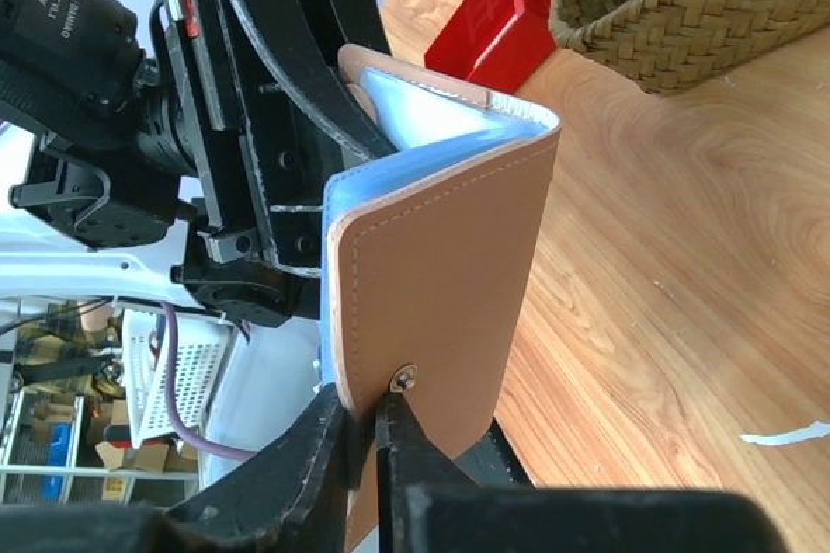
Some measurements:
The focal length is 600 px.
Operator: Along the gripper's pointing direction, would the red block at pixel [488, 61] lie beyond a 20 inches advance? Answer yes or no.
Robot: No.
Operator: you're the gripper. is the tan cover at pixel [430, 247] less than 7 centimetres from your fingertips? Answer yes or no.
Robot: Yes.
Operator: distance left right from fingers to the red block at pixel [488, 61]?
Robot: Looks like 6.3 centimetres right.
